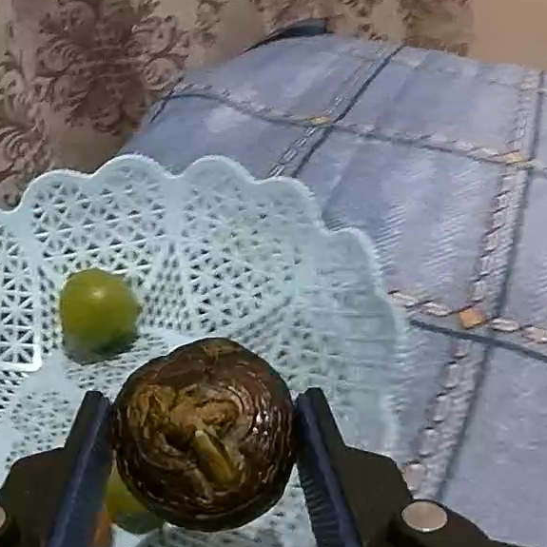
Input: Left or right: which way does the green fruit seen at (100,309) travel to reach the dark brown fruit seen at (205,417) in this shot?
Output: right
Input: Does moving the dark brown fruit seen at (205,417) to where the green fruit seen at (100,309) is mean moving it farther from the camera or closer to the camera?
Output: farther
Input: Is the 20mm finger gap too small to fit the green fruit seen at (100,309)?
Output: Yes.
